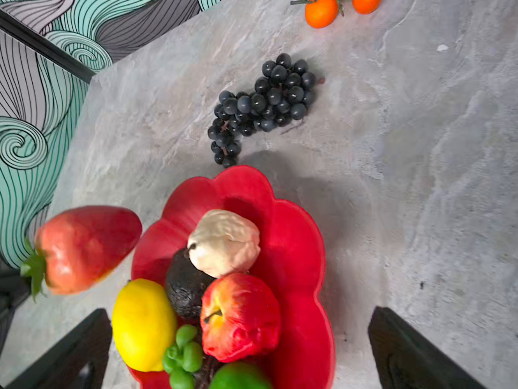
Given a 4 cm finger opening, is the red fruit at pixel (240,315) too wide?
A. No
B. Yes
B
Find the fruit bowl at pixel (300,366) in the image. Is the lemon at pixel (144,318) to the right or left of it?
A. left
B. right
A
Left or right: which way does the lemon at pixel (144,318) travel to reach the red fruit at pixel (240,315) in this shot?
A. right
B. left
A
